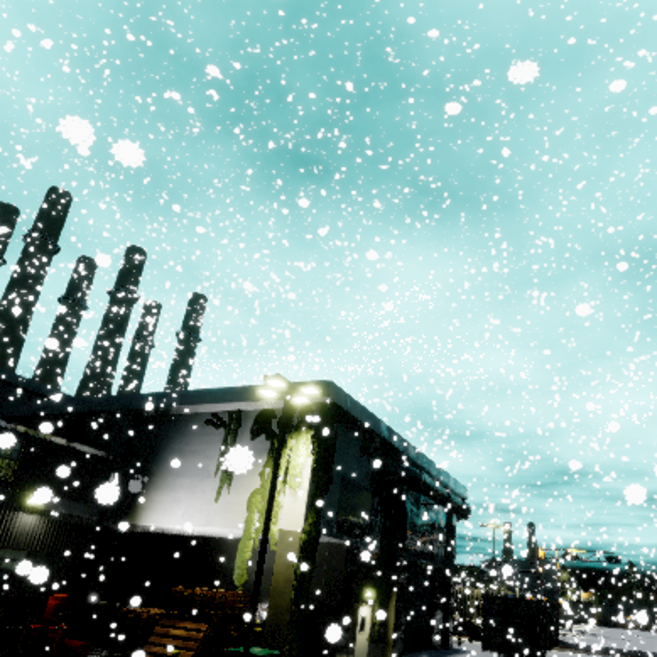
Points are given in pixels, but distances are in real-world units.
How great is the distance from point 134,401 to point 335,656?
14292mm

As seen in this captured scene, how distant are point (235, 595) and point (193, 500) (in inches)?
219

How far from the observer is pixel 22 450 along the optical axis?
21.3 m

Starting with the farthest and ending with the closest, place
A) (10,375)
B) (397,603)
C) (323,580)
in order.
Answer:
(10,375) > (397,603) > (323,580)

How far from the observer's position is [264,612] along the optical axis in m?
23.4

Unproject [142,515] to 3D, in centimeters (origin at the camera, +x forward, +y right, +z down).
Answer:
(2390, -793, 843)

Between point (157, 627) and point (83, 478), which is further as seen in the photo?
point (83, 478)

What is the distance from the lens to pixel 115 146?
2.07m

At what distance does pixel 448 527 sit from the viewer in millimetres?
35990

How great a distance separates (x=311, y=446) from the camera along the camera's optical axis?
20877 mm

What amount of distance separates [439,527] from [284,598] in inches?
758

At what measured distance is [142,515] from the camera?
23895 mm

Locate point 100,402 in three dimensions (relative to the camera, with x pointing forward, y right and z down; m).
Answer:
(26.95, -10.67, 3.88)

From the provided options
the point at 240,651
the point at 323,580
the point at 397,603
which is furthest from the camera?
the point at 397,603

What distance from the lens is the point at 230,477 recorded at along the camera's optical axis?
22.6 m

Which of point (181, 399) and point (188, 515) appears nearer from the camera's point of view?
point (188, 515)

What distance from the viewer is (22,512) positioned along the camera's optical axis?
68.3ft

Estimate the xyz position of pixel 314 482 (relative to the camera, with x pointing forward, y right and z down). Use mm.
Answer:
(20564, -430, 6146)

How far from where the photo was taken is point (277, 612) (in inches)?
725

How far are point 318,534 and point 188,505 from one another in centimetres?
614

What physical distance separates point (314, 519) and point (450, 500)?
14.7 metres

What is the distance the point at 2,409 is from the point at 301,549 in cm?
1977
